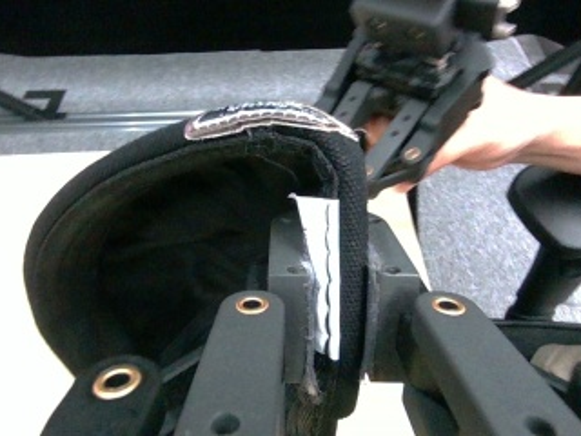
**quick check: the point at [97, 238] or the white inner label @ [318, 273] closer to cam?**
The white inner label @ [318, 273], by the look of it.

